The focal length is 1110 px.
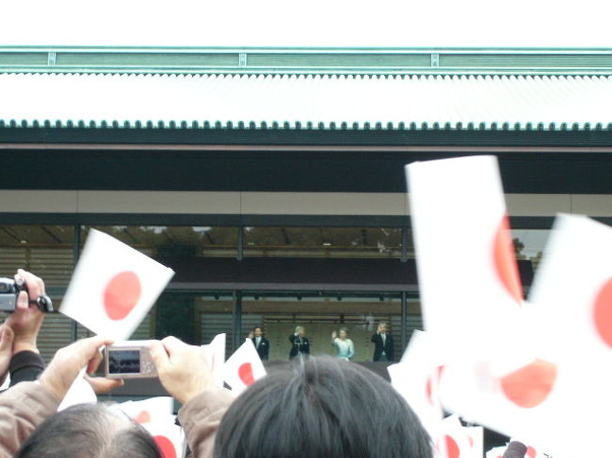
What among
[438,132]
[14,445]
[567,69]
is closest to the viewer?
[14,445]

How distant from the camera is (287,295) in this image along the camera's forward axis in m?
12.6

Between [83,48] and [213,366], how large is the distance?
1375 cm

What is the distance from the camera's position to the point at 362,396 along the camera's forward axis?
1637 mm

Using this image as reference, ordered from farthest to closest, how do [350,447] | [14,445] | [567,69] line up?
1. [567,69]
2. [14,445]
3. [350,447]

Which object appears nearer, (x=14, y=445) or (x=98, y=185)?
(x=14, y=445)

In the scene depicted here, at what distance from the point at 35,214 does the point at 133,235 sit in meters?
1.19

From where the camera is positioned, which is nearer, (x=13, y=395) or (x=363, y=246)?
(x=13, y=395)

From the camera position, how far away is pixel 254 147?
1125 centimetres

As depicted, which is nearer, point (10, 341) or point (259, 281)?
point (10, 341)

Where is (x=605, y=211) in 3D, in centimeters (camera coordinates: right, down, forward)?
(338, -20, 1254)

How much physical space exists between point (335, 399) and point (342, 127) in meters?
9.47

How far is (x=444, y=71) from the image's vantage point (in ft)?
54.5

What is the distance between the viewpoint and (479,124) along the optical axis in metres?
10.9

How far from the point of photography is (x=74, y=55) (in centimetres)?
1730

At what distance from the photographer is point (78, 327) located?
12602 mm

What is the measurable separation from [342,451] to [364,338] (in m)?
10.9

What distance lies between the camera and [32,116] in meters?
12.1

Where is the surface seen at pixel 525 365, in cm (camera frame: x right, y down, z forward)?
(51, 31, 256)

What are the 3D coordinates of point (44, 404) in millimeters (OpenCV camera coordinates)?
(-525, 353, 2238)

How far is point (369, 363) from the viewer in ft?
40.1

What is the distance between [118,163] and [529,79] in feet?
21.5

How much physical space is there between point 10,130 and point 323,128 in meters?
3.14
